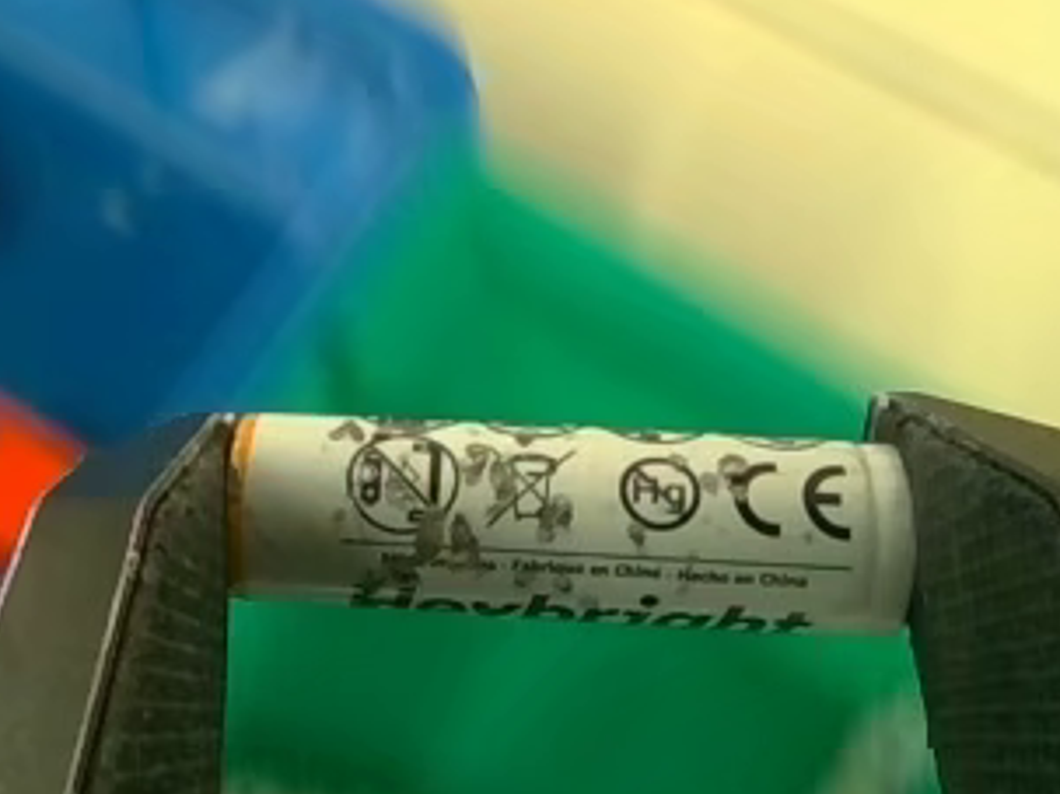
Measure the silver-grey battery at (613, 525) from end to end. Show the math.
Actual size ≈ 4.7 cm
Endpoints: (232, 506), (910, 541)
Size in the image = √((910 − 232)² + (541 − 506)²) = 679 px
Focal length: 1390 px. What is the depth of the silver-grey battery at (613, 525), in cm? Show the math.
Depth = focal length × actual size / size in the image = 1390 × 4.7 / 679 = 9.6 cm
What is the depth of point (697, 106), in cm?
24.3
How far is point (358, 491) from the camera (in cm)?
9.5
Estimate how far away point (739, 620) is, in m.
0.10
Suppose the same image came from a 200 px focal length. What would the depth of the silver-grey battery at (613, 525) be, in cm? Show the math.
Depth = focal length × actual size / size in the image = 200 × 4.7 / 679 = 1.4 cm
